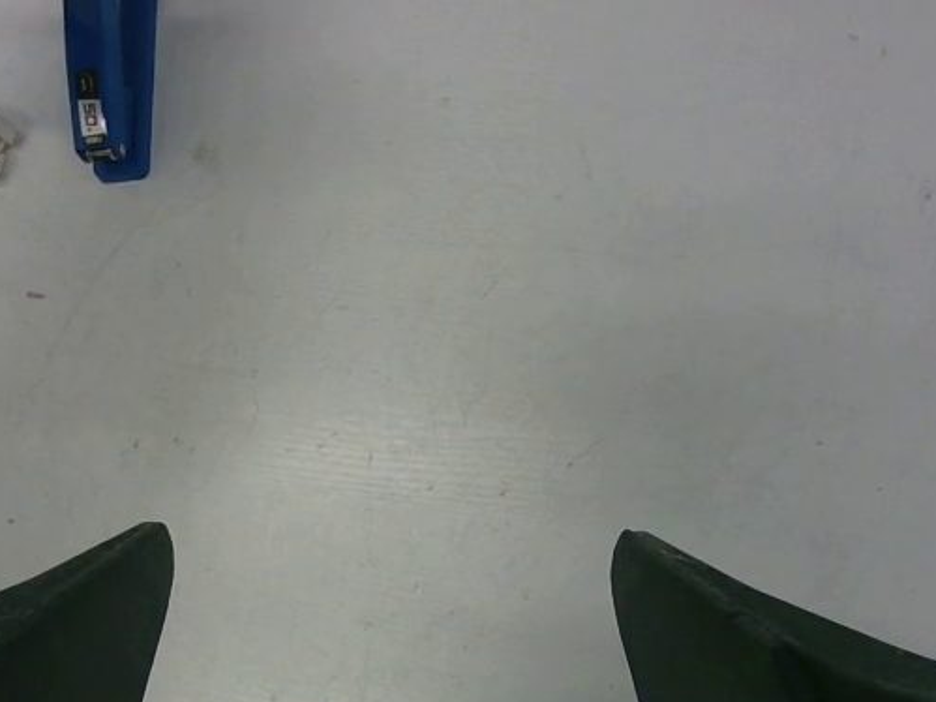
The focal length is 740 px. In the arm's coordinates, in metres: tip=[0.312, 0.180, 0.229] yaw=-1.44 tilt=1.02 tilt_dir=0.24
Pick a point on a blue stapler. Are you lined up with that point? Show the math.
Blue stapler: at (105, 32)
Where the gripper would land if lowered vertically: (472, 551)
Error right in the image: about -0.192 m
Error up in the image: about 0.277 m
Image right, in the arm's axes = (cos(yaw), sin(yaw)) = (cos(-1.44), sin(-1.44)) = (0.130, -0.991)
Image up, in the arm's axes = (-sin(yaw), cos(yaw)) = (0.991, 0.130)
Move = error right * image right + error up * image up = -0.192 * (0.130, -0.991) + 0.277 * (0.991, 0.130) = (0.250, 0.226) m
New position = tip + move = (0.312, 0.180) + (0.250, 0.226) = (0.562, 0.406) m
Distance to move = sqrt(0.250^2 + 0.226^2) = 0.337 m
Lined up (within 0.02 m)? 0.337 >= 0.02, so no
